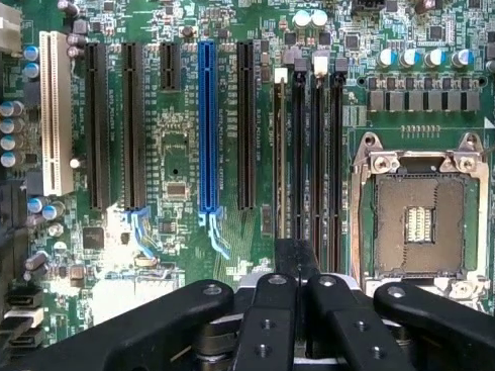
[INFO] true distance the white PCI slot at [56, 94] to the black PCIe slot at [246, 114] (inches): 3.9
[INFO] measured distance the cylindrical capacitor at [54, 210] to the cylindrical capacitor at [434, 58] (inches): 8.6
